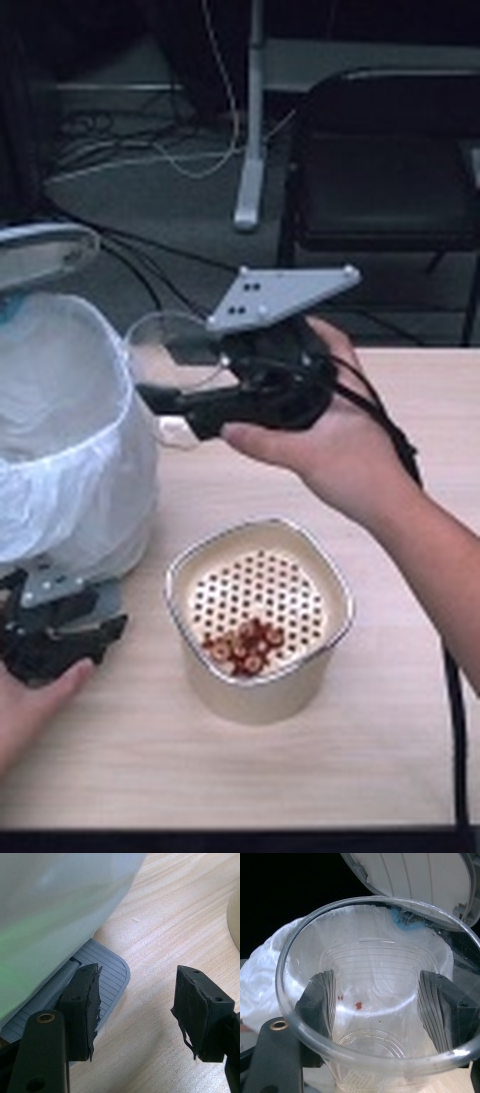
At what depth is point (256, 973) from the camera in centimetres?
22.4

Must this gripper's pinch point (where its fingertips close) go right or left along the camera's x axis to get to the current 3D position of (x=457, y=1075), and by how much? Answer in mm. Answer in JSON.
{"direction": "right", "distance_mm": 175}

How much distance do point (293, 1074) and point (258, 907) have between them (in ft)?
3.49

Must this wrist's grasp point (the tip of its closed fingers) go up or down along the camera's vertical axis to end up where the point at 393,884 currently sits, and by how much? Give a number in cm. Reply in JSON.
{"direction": "up", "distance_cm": 12.8}

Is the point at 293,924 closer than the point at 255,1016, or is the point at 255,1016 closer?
the point at 255,1016

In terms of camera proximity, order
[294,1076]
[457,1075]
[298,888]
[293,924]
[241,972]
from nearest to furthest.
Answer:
[294,1076] < [241,972] < [293,924] < [457,1075] < [298,888]

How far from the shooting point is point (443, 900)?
0.827ft

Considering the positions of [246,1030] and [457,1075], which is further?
[457,1075]

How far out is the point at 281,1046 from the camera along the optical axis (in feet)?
0.21

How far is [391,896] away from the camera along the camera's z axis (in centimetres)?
32.3

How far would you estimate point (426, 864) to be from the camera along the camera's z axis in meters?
0.23

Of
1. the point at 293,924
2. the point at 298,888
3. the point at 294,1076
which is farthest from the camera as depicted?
the point at 298,888

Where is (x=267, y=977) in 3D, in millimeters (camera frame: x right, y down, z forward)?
(-93, 5, 218)

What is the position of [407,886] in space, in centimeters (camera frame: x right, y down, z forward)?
(6.1, -11.2, 28.1)

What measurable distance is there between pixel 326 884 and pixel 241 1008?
0.90 meters

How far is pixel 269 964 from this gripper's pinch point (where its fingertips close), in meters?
0.15

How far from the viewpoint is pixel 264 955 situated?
9.10 inches

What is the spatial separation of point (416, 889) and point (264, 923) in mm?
938

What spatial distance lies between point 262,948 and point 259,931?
3.000ft

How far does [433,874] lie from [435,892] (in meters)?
0.02

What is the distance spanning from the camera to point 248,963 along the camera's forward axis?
0.779ft

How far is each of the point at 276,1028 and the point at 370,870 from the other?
0.29 m

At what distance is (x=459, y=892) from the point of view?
0.22 m

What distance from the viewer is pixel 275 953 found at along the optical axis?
22.7cm

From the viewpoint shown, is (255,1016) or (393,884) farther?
(393,884)

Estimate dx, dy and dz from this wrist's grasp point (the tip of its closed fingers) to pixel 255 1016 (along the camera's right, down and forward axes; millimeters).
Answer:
(-109, 36, 97)

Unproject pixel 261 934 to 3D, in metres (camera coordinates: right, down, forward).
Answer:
(-0.490, -0.192, 1.074)
